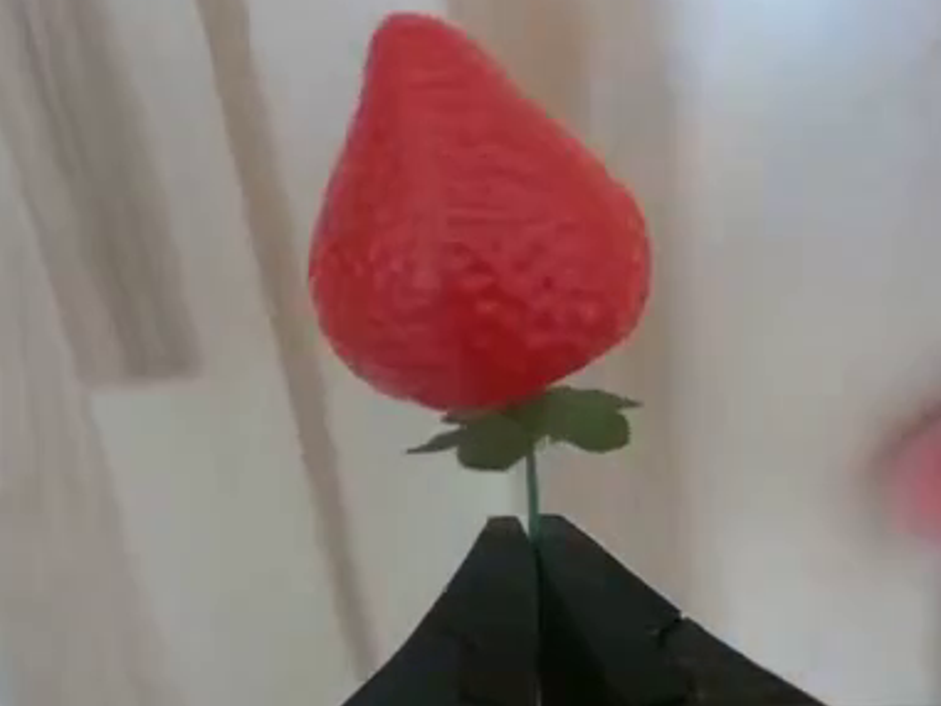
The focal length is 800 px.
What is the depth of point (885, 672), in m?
0.19
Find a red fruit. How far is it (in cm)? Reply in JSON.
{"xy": [482, 245], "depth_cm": 8.3}
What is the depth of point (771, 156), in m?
0.15
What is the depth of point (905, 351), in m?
0.16
